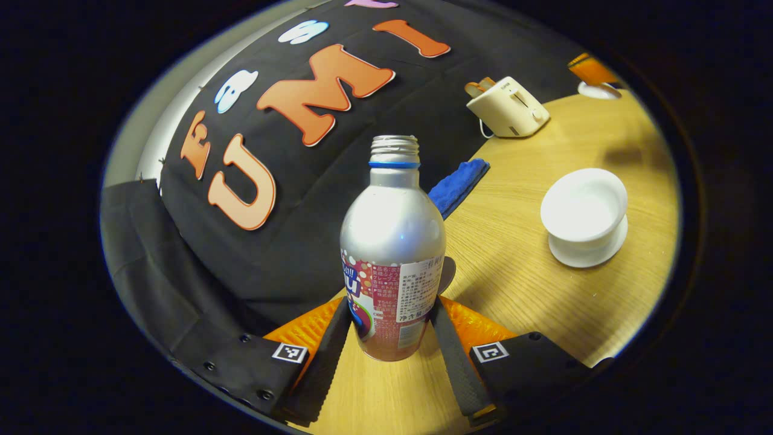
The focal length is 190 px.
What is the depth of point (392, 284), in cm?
9.2
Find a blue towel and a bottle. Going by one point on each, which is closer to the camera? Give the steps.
Blue towel: pixel (455, 186), depth: about 42.4 cm
Bottle: pixel (393, 228), depth: about 8.8 cm
Comparison: 8.8 < 42.4
Closer to the camera: bottle
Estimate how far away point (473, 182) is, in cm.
39.2
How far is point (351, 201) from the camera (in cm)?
55.0
